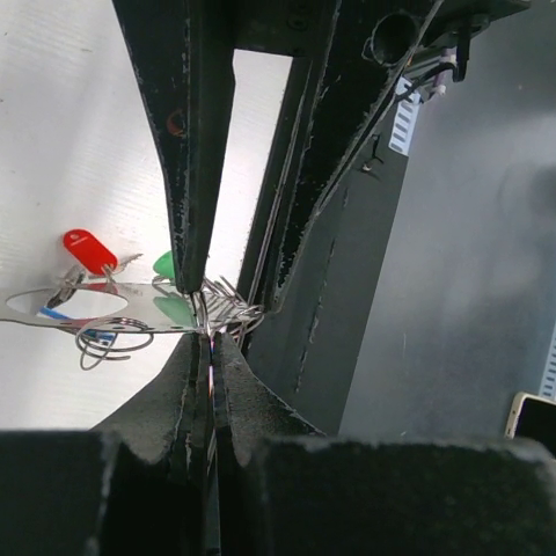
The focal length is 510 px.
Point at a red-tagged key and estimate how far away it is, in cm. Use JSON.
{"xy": [82, 243], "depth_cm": 36.8}
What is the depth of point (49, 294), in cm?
36.4
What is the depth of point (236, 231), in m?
0.431
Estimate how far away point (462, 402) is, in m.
0.592
